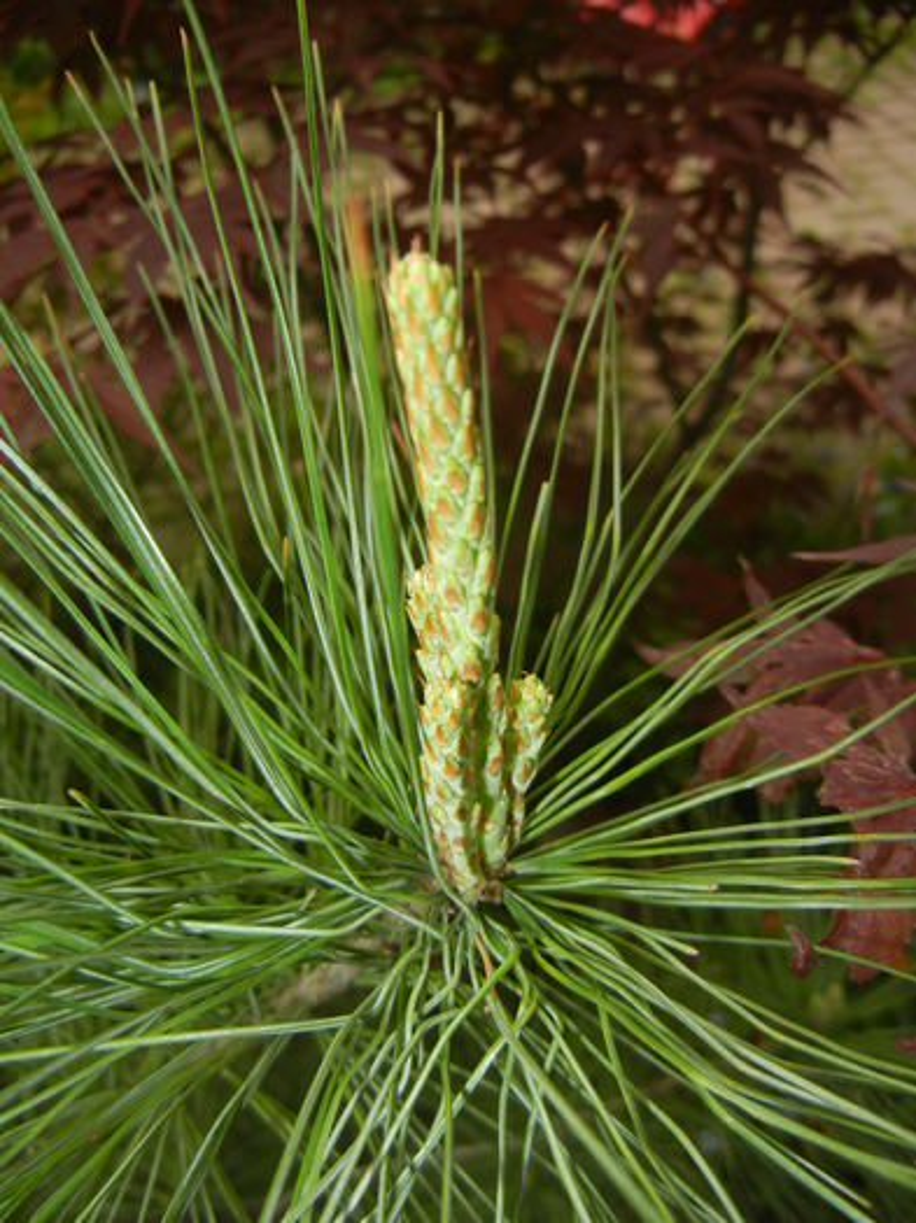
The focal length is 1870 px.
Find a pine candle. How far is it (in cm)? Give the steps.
Pixel: (458, 599)
Edge pixels: (416, 250), (490, 893)
Apparent span = sqrt((490 - 416)^2 + (893 - 250)^2) = 647 px
Actual span: about 9.5 cm
Distance from the camera = focal length * actual span / apparent span = 1870 * 9.5 / 647 = 27.5 cm
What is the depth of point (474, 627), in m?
0.27
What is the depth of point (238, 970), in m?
0.29
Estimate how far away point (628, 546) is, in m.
0.33
